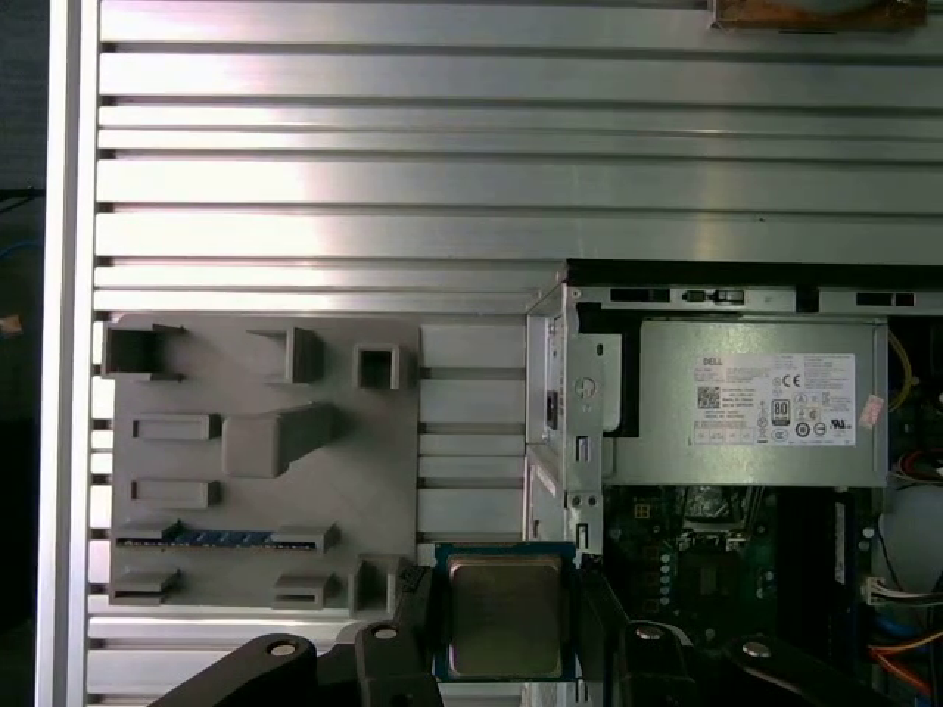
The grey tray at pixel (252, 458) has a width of 0.216 m.
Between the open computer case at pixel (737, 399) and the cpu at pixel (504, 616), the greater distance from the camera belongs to the open computer case.
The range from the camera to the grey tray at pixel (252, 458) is 0.279 m.
